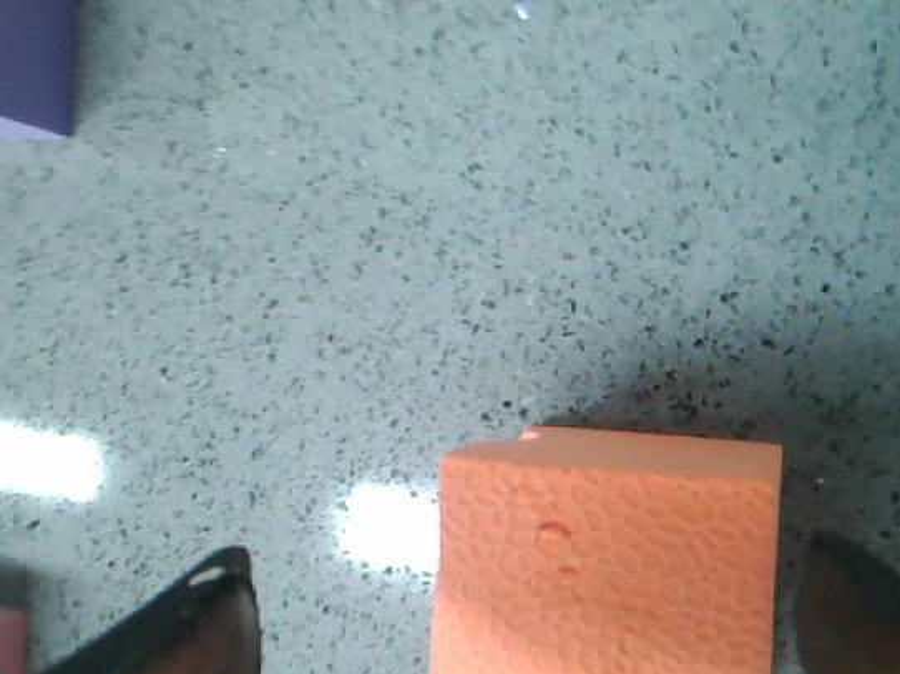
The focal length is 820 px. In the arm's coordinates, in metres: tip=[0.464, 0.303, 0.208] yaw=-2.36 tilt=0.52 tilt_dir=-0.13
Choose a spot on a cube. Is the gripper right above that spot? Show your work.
Cube: at (606, 606)
Going straight down, the gripper lands at: (595, 569)
Gap right in the image ≈ 0.002 m
Gap up in the image ≈ -0.006 m
Image right, in the arm's axes = (cos(yaw), sin(yaw)) = (cos(-2.36), sin(-2.36)) = (-0.710, -0.704)
Image up, in the arm's axes = (-sin(yaw), cos(yaw)) = (0.704, -0.710)
Move = gap right × image right + gap up × image up = 0.002 × (-0.710, -0.704) + (-0.006) × (0.704, -0.710) = (-0.006, 0.003) m
New position = tip + move = (0.464, 0.303) + (-0.006, 0.003) = (0.458, 0.306) m
Length of the move = √((-0.006)² + 0.003²) = 0.007 m
Lined up (within 0.02 m)? 0.007 < 0.02, so yes
